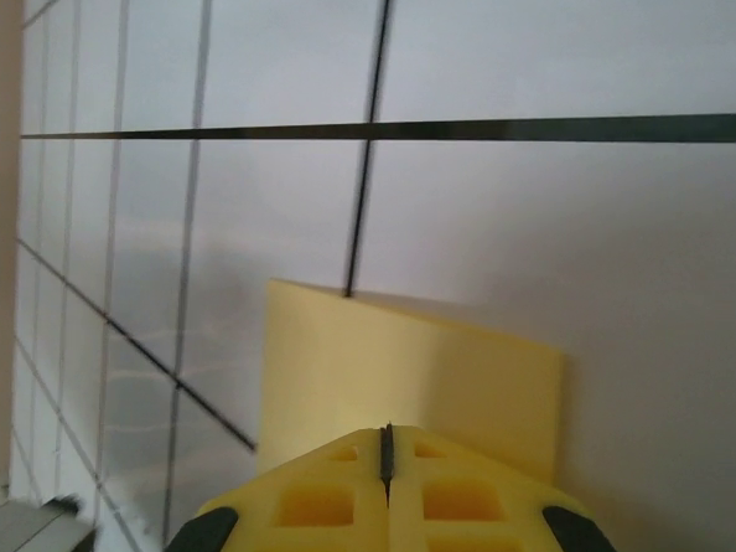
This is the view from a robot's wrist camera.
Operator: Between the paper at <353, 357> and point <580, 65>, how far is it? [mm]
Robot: Around 80 millimetres.
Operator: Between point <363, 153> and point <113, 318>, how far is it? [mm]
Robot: Around 208 millimetres.
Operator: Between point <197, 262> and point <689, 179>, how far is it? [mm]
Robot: Around 164 millimetres.
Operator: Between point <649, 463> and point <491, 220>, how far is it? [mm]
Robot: Around 49 millimetres.
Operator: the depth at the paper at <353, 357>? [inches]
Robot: Around 4.9 inches.
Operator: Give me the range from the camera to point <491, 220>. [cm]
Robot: Around 9.4 centimetres.
